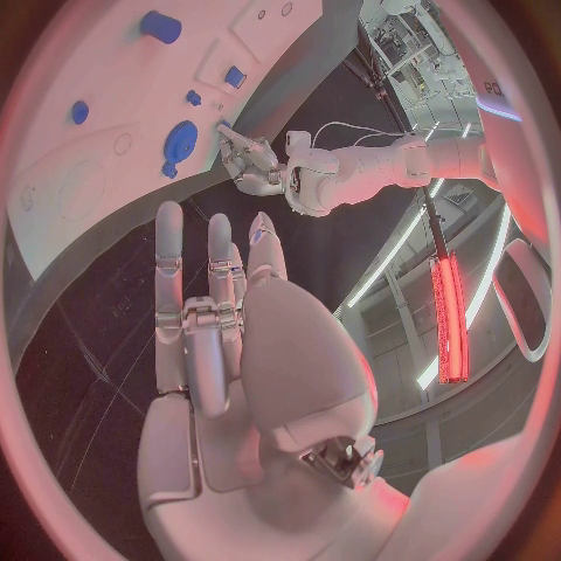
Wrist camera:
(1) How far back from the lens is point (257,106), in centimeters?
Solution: 30.0 cm
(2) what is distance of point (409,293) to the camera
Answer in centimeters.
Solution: 221.6 cm
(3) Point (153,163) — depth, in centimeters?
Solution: 17.0 cm
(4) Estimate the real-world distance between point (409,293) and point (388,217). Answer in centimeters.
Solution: 191.8 cm
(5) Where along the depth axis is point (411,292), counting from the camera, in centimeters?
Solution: 219.1 cm
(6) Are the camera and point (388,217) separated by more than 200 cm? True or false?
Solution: false
